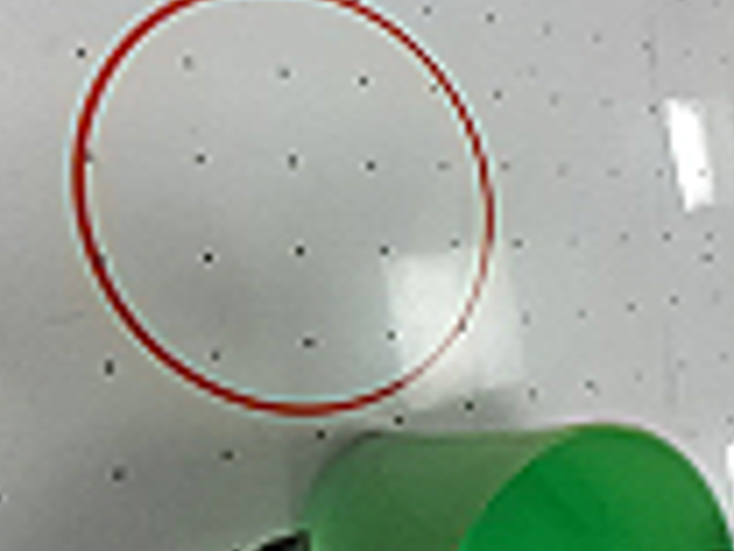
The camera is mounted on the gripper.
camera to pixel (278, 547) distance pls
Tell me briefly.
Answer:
Its depth is about 4.6 inches.
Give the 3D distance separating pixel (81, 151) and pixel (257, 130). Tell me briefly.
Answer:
1.8 inches or so.
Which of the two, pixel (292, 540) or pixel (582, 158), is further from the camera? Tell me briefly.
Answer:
The more distant is pixel (582, 158).
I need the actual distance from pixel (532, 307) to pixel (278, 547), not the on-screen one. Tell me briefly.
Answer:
5.4 inches or so.
